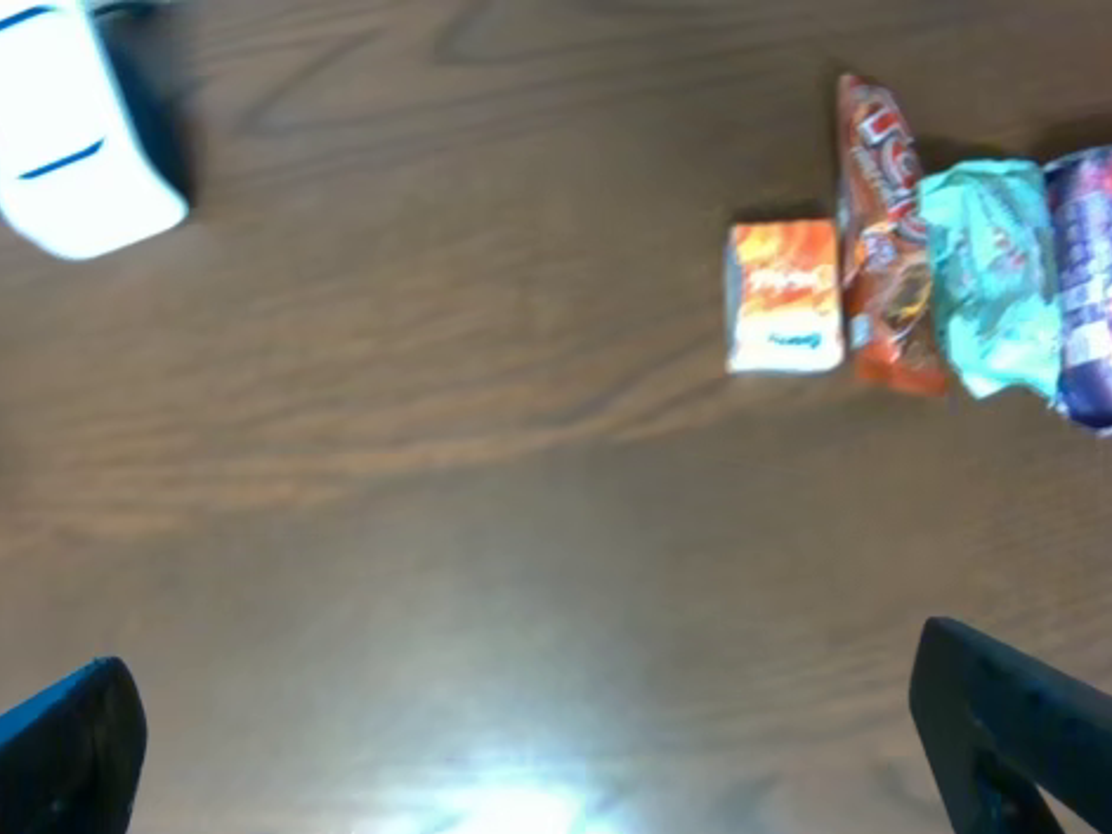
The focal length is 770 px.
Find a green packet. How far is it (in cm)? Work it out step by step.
Location: (985, 211)
Endpoints: (979, 160), (1007, 385)
Apparent size = sqrt((1007 - 979)^2 + (385 - 160)^2) = 227 px
True size: about 11.2 cm
Distance from the camera = focal length * true size / apparent size = 770 * 11.2 / 227 = 38.0 cm
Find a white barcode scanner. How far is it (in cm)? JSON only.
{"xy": [67, 121], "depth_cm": 43.3}
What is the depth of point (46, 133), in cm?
43.5
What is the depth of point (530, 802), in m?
0.401
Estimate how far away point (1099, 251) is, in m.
0.337
